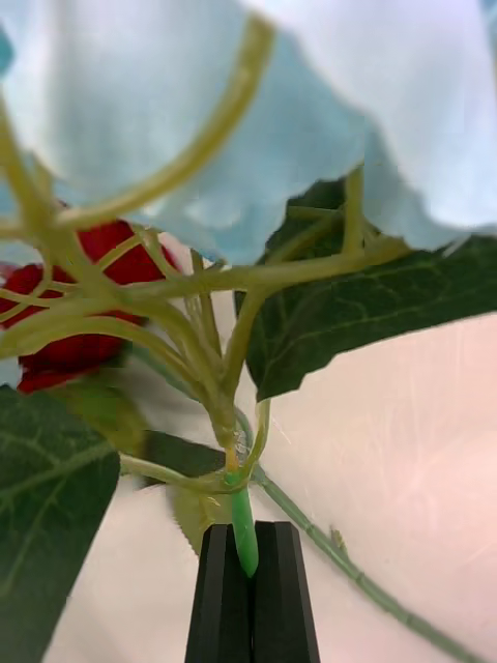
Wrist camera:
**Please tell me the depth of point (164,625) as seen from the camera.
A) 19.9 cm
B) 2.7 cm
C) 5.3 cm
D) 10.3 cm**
A) 19.9 cm

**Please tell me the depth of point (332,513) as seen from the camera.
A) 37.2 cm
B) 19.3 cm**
B) 19.3 cm

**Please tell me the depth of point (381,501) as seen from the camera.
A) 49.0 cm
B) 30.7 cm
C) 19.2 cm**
C) 19.2 cm

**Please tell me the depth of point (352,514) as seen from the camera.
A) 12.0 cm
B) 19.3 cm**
B) 19.3 cm

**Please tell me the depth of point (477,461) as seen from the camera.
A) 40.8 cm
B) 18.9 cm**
B) 18.9 cm

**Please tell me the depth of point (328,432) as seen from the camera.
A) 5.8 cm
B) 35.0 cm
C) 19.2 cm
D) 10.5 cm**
C) 19.2 cm

